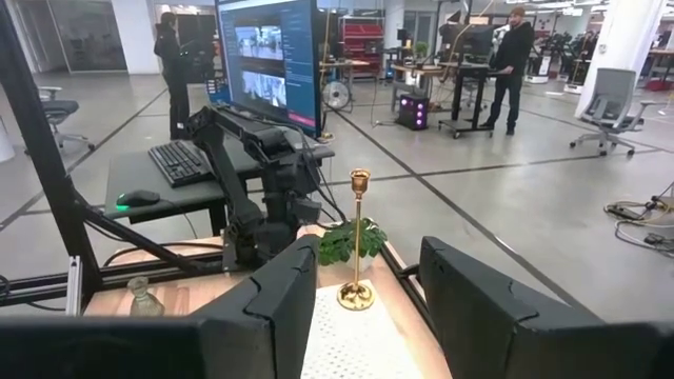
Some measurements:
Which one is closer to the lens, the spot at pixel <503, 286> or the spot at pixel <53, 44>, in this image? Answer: The spot at pixel <503, 286>.
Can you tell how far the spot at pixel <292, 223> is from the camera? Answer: 28.5 inches.
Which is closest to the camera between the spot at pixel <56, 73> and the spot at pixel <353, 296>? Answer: The spot at pixel <353, 296>.
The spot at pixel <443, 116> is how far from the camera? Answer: 221.6 inches.
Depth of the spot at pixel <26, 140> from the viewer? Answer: 25.0 inches.
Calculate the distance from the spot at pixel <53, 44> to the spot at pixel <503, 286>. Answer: 308.0 inches.
